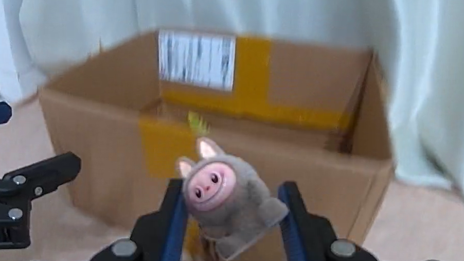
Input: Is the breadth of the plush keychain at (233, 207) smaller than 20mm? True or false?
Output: False
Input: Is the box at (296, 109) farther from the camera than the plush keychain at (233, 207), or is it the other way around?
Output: Between the box at (296, 109) and the plush keychain at (233, 207), the greater distance from the camera belongs to the box.
